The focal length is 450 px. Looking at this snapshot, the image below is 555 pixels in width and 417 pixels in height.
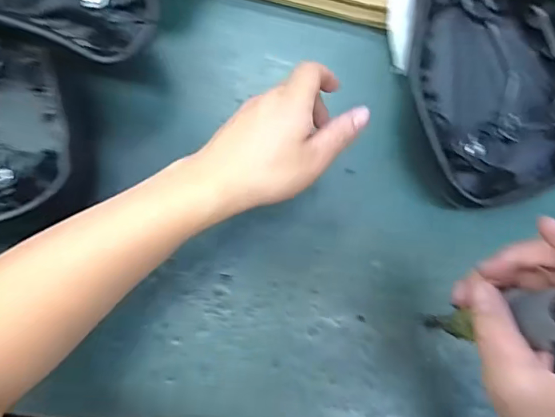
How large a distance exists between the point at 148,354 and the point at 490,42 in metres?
0.441

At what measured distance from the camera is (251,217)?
0.457 metres

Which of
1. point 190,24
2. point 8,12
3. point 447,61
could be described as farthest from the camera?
point 190,24

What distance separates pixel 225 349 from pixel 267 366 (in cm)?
4.3

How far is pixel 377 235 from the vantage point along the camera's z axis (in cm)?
45.2

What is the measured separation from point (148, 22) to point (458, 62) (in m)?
0.284

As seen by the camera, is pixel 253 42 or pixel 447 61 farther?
pixel 253 42

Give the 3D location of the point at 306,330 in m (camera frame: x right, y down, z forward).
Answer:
(0.030, 0.120, 0.432)

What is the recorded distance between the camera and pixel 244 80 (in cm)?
50.4

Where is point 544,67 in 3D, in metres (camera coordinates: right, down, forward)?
(0.255, -0.135, 0.408)

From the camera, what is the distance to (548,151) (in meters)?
0.406

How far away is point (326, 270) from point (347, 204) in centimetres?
7.1

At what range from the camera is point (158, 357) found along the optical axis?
0.427 m

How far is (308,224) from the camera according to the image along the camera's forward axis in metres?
0.452

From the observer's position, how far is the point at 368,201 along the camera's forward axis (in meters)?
0.457

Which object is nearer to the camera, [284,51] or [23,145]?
[23,145]

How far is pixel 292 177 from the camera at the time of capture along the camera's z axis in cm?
33.6

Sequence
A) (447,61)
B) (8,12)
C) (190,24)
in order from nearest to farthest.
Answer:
(8,12) → (447,61) → (190,24)

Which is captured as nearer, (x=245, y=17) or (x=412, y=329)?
(x=412, y=329)

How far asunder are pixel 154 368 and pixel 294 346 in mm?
131

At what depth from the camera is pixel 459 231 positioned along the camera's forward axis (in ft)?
1.441

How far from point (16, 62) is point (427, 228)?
406 mm

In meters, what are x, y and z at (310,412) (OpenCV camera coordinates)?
(0.032, 0.194, 0.416)
